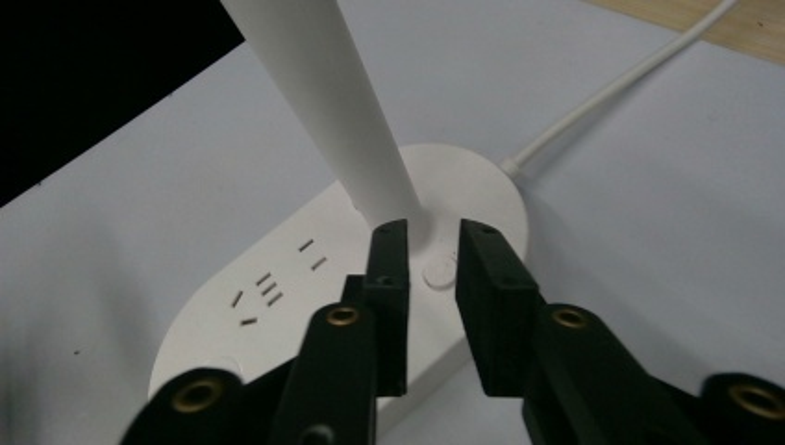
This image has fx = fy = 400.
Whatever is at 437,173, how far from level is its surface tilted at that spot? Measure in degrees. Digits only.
1
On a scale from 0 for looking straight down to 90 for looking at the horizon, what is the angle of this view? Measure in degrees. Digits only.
35
